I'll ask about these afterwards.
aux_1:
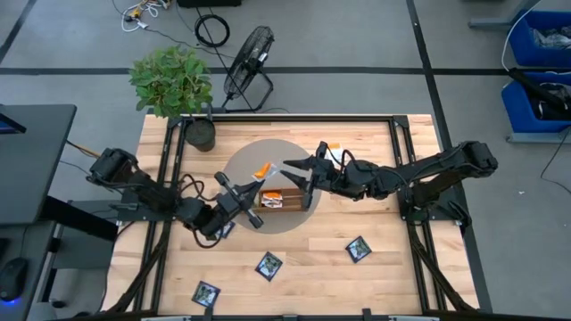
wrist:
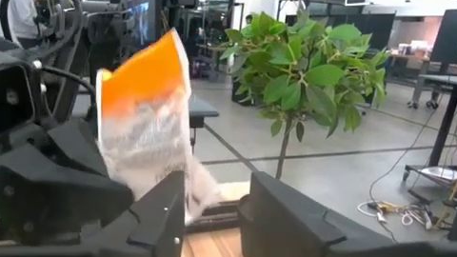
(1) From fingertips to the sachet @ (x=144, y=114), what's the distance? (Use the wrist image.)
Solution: The distance from the fingertips to the sachet @ (x=144, y=114) is 4.4cm.
